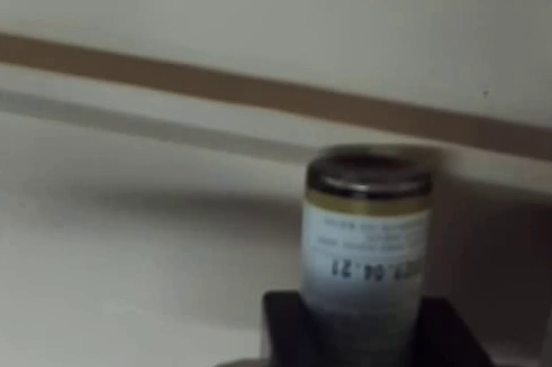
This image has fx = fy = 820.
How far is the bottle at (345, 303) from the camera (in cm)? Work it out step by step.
Actual span ≈ 2.2 cm
Edges: (301, 299), (417, 310)
Span in pixels = √((417 − 301)² + (310 − 299)²) = 117 px
Depth = focal length × actual span / span in pixels = 820 × 2.2 / 117 = 15.4 cm
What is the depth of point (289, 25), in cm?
18.6
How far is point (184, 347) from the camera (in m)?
0.200
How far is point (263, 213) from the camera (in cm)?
19.3
